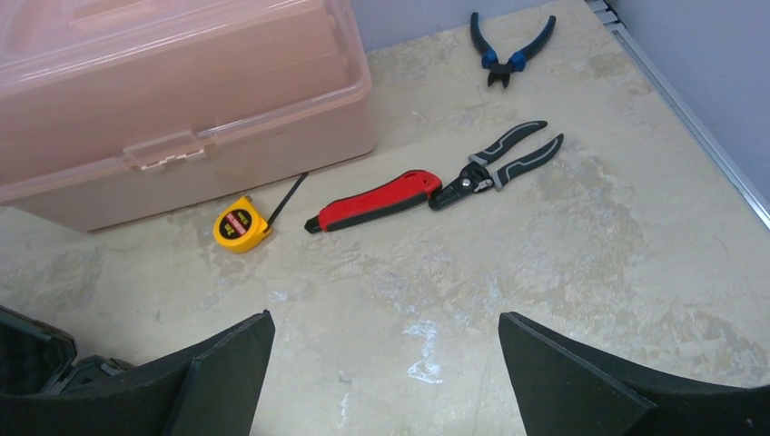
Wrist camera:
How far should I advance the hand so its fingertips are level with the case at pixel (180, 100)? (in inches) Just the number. 10.3
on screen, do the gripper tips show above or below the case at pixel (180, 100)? below
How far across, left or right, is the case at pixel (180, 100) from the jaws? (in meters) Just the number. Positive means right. -0.189
